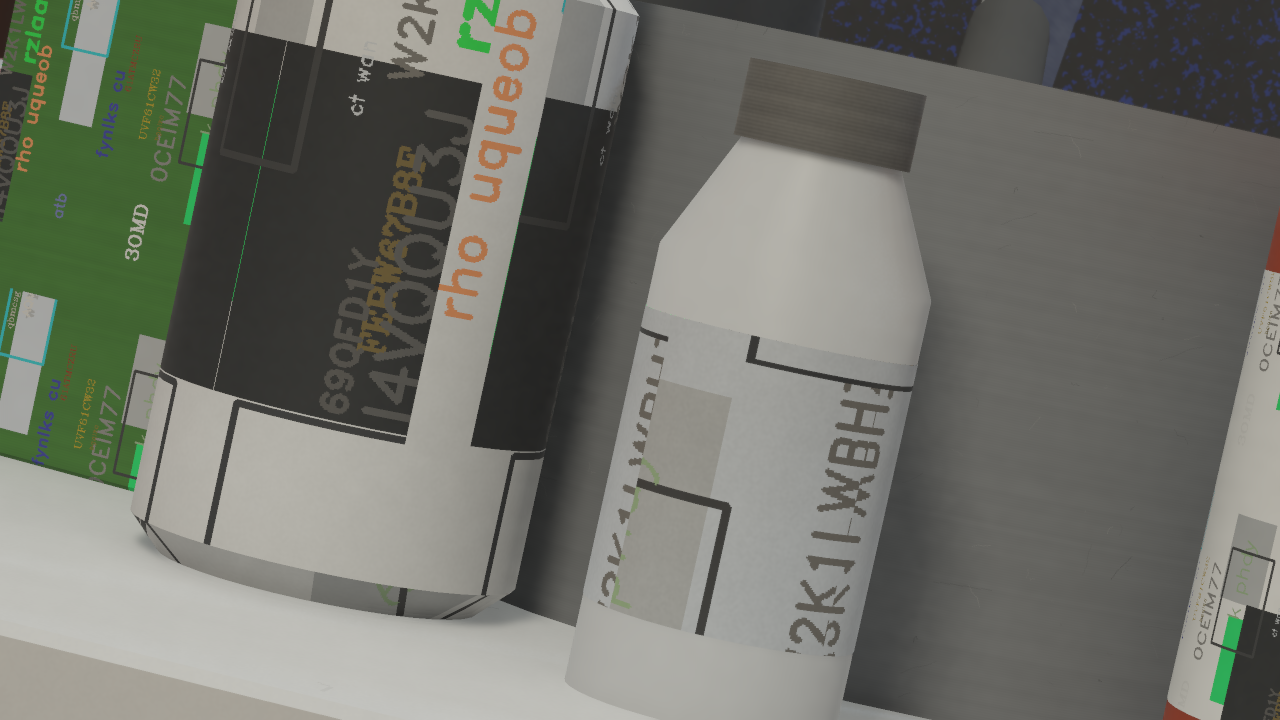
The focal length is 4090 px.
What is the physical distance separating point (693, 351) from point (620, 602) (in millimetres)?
43

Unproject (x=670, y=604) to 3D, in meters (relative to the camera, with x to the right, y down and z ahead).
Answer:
(0.005, 0.040, 0.664)

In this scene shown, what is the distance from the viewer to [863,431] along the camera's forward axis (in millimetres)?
666

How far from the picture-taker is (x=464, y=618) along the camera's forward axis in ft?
2.403

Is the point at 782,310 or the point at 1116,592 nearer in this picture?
the point at 782,310

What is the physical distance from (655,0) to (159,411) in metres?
0.320

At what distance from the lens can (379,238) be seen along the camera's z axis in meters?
0.703

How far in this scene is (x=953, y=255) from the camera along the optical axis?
0.727 metres

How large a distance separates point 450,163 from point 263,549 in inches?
2.92

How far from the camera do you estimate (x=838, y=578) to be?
669 millimetres

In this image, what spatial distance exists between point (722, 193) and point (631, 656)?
3.04 inches

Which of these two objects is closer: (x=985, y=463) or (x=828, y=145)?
(x=828, y=145)

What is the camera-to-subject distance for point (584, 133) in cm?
71.9

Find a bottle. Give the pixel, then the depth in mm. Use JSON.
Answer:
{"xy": [762, 415], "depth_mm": 660}

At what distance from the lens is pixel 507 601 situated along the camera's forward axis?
767 millimetres

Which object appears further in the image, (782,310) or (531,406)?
(531,406)

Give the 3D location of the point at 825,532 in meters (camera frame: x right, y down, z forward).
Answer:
(0.030, 0.028, 0.665)

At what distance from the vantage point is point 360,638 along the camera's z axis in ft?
2.238
